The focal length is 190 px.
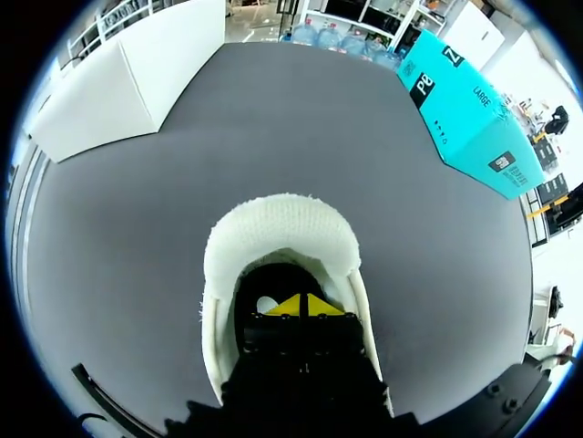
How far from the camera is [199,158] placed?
0.165m

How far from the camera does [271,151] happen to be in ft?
0.596

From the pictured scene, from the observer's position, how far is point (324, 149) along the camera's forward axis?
0.638 feet

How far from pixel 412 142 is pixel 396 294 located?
21.3cm

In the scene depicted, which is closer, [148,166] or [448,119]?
[148,166]

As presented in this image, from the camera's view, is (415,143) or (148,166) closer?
(148,166)

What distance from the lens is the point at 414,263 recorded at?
0.178 meters

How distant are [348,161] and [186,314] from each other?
0.216m

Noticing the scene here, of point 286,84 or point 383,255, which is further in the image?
point 286,84

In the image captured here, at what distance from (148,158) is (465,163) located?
0.456 meters

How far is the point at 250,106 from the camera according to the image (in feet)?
0.642

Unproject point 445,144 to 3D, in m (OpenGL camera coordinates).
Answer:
(0.226, 0.128, -0.226)

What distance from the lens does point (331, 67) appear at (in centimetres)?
25.9

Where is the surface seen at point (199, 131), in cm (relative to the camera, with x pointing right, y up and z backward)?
(-12.0, 10.4, -17.4)

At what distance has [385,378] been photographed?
0.136 metres

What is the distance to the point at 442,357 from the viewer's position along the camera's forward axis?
15.1 centimetres

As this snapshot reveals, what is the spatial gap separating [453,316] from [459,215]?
0.144m
